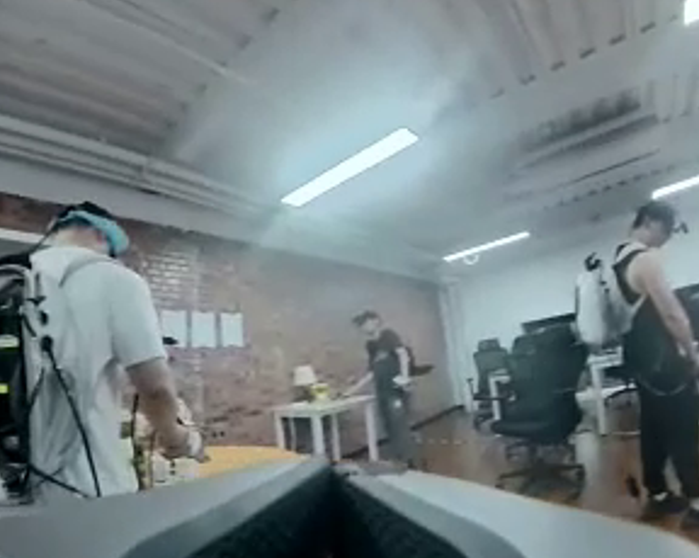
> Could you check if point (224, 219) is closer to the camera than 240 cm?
No
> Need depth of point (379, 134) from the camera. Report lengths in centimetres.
Approximately 303.5 cm
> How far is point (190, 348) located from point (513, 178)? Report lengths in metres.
Approximately 3.546 m
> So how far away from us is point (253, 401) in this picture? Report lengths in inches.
Approximately 123.1 in
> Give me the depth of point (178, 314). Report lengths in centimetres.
Approximately 277.5 cm
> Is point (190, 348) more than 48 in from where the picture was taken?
Yes
